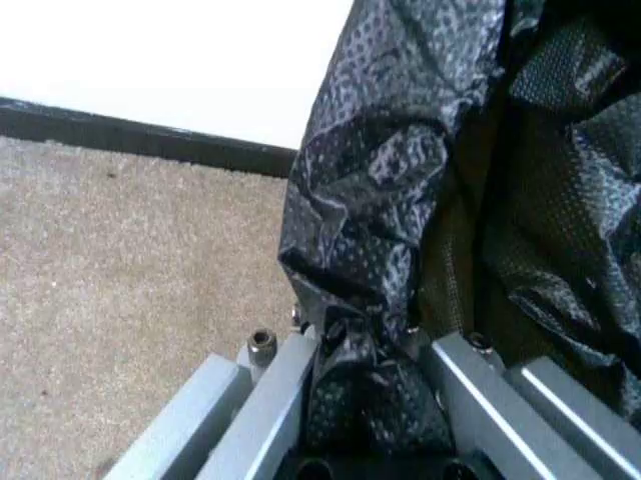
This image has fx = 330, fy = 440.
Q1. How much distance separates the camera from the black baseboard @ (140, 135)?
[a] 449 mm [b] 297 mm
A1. a

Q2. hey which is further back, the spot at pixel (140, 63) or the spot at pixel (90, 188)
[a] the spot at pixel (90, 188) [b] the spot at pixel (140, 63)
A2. a

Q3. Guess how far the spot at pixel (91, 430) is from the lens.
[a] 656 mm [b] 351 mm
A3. b

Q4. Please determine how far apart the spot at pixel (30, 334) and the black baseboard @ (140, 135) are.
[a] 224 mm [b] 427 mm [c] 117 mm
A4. a

